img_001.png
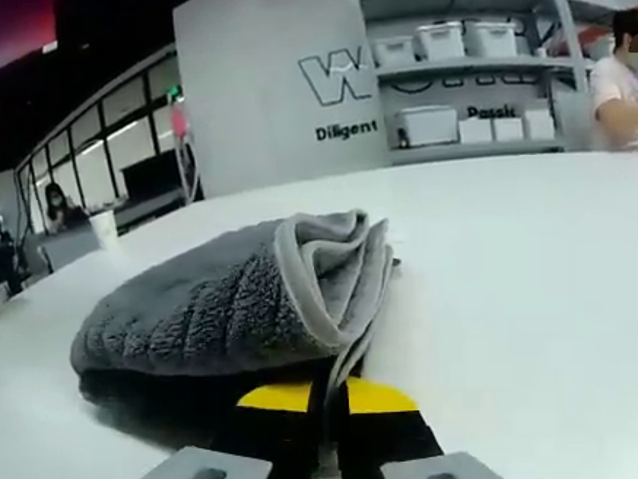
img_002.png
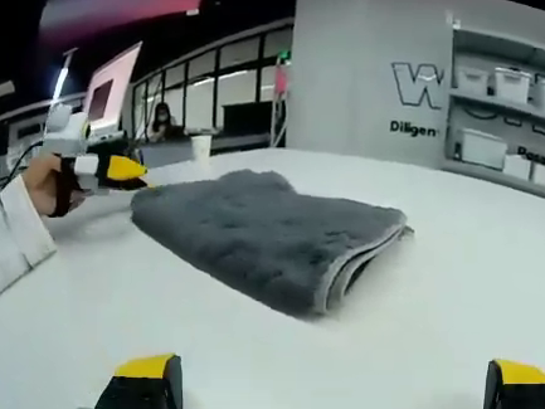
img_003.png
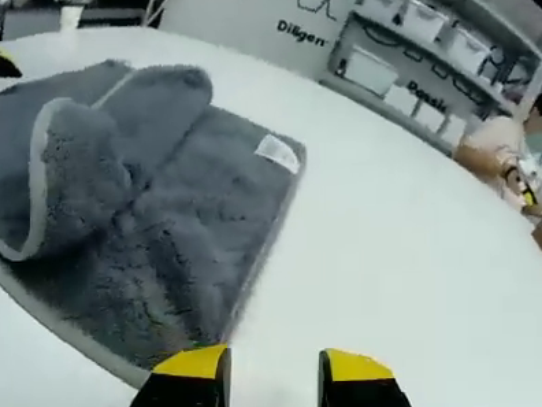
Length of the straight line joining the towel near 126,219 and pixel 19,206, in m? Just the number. 0.08
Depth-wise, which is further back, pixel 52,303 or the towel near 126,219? towel near 126,219
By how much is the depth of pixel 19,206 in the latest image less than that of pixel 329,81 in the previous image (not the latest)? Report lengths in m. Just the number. 2.47
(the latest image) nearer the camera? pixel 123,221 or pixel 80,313 pixel 80,313
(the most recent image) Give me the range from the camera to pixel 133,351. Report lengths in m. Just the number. 0.11
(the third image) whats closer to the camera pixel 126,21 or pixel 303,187 pixel 303,187
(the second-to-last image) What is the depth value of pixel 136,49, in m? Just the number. 0.55
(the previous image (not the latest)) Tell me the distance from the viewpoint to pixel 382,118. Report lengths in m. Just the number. 2.43
